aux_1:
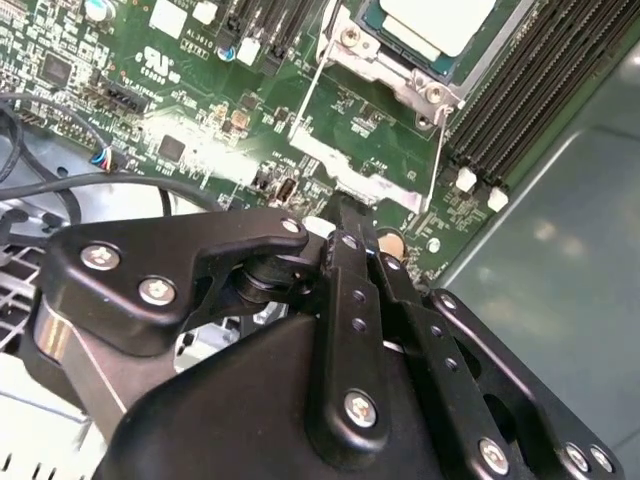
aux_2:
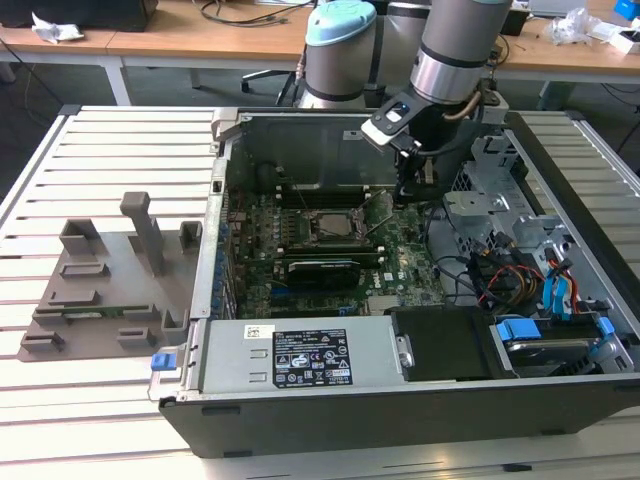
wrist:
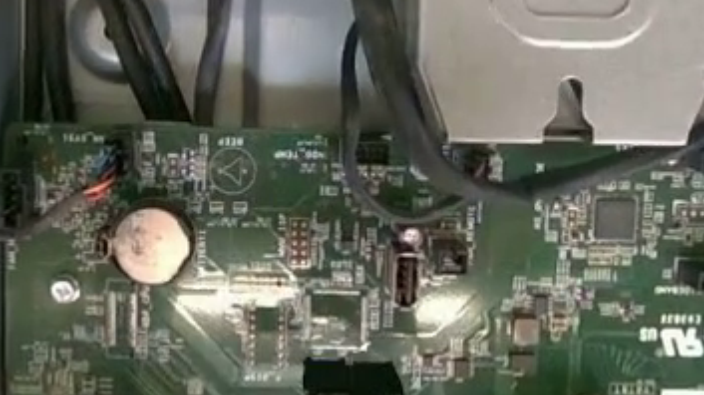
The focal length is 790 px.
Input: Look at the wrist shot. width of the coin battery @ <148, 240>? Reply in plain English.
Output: Something like 0.020 metres.
